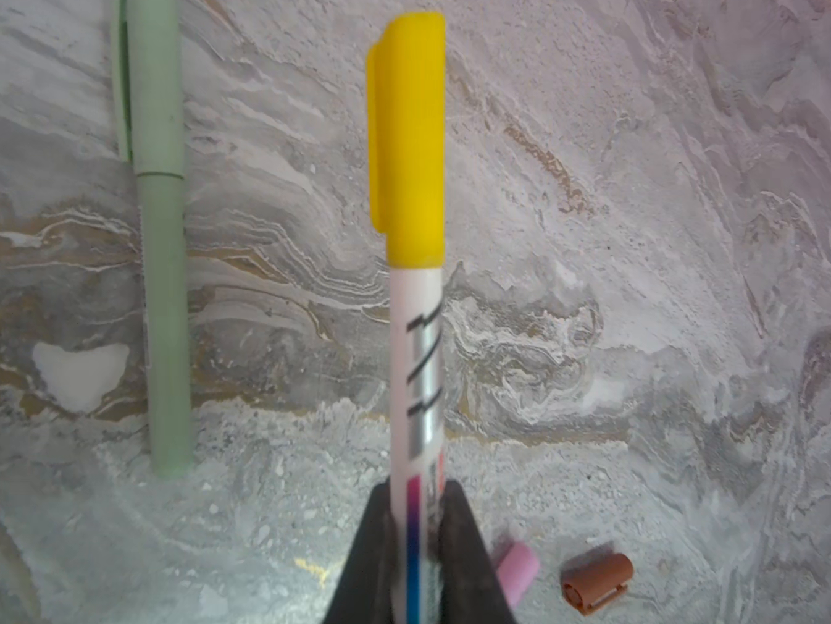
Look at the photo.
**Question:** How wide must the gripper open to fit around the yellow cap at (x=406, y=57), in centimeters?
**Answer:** 1.3cm or so.

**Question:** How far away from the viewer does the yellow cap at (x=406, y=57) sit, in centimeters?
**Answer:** 7.0cm from the camera.

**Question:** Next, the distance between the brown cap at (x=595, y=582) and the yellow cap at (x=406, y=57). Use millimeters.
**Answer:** Straight line: 236mm.

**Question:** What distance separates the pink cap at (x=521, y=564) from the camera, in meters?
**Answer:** Approximately 0.176m.

